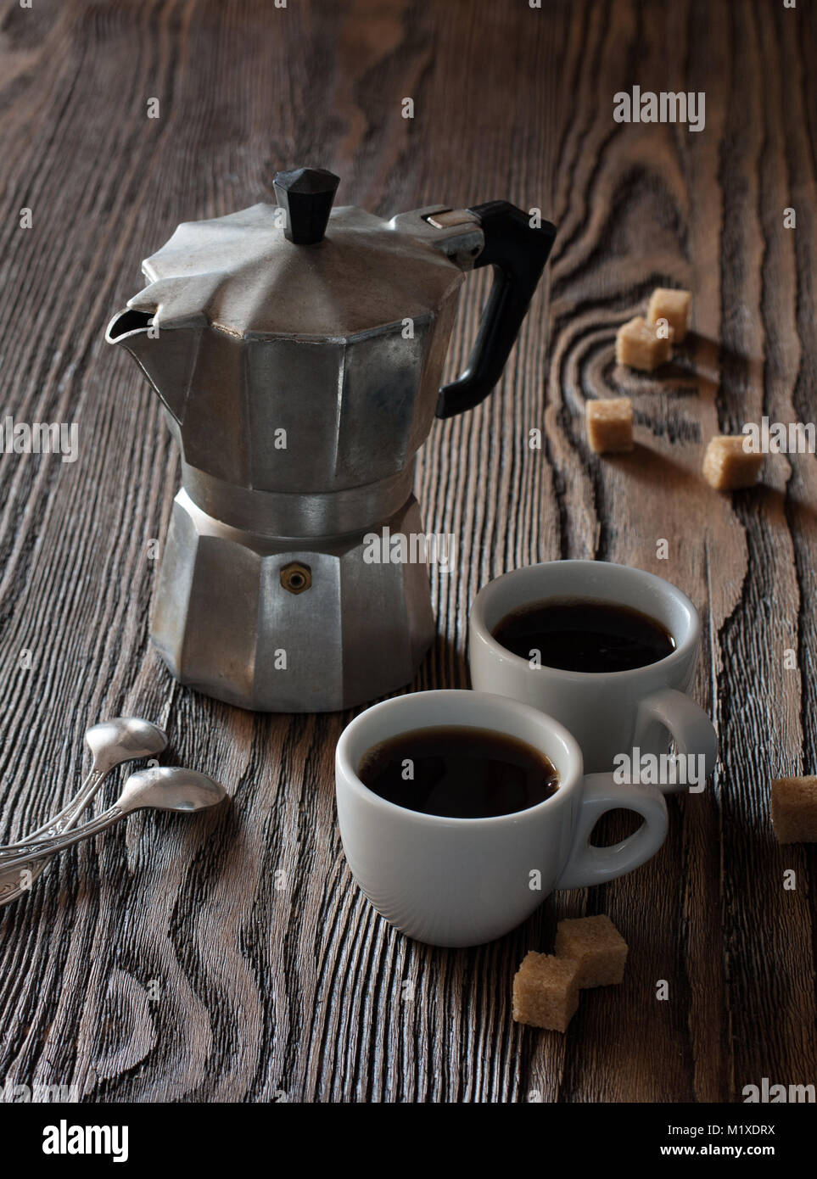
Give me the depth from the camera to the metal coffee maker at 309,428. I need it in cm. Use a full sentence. In camera coordinates, the metal coffee maker at 309,428 has a depth of 55.1 cm.
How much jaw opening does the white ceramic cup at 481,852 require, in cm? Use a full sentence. The width across the white ceramic cup at 481,852 works out to 6.5 cm.
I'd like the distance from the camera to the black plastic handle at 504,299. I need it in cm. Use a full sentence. The black plastic handle at 504,299 appears at a camera distance of 61.8 cm.
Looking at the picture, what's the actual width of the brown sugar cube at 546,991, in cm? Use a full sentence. The true width of the brown sugar cube at 546,991 is 1.6 cm.
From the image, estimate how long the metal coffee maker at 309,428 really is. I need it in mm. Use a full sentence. Measured end to end, the metal coffee maker at 309,428 is approximately 157 mm.
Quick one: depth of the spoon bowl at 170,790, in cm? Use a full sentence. Along the camera's viewing axis, the spoon bowl at 170,790 is 56.2 cm out.
